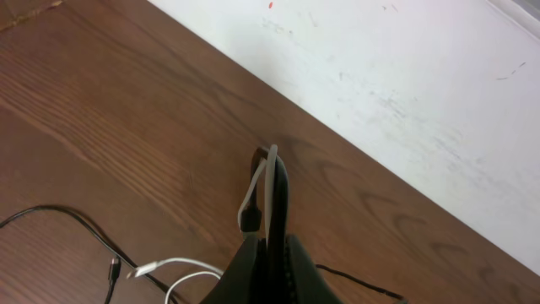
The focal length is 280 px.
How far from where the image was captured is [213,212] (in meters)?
0.464

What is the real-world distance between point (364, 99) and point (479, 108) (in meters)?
0.185

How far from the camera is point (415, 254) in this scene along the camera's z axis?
568 millimetres

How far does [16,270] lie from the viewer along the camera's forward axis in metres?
0.349

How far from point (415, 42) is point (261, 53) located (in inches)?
11.41

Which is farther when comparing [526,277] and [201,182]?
[526,277]

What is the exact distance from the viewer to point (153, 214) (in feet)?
1.416

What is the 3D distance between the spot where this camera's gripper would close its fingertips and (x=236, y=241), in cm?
38.4

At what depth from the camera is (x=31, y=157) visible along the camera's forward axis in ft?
1.335

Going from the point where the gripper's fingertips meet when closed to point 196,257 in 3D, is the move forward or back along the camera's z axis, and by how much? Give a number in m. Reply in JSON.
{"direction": "forward", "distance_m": 0.331}

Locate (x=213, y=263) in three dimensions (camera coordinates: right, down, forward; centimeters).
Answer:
(-9.2, 17.5, 43.2)

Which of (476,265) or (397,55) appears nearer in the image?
(397,55)

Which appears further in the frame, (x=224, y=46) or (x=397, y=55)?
(x=224, y=46)

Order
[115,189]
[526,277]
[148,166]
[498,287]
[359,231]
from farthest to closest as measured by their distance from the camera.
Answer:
[526,277], [498,287], [359,231], [148,166], [115,189]

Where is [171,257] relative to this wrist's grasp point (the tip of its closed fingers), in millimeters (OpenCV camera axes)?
(-152, 127, 319)

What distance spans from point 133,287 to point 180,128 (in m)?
0.267

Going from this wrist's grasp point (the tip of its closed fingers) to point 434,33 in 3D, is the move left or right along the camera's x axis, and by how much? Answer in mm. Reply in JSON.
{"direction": "right", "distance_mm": 237}

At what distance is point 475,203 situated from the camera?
0.597 meters

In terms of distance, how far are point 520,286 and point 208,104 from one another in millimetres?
814

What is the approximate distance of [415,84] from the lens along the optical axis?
1.520ft

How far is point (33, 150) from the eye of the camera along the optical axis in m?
0.412

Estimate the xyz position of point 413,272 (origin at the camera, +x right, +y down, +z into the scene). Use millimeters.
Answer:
(286, 243, 550)

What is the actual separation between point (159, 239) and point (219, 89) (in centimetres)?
31.4

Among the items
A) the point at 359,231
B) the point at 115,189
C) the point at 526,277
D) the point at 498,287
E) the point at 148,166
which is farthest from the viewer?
the point at 526,277

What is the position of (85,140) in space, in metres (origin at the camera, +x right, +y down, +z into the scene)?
(-0.304, -0.019, 0.443)

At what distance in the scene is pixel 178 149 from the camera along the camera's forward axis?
19.30 inches

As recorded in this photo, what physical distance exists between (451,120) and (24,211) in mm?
684
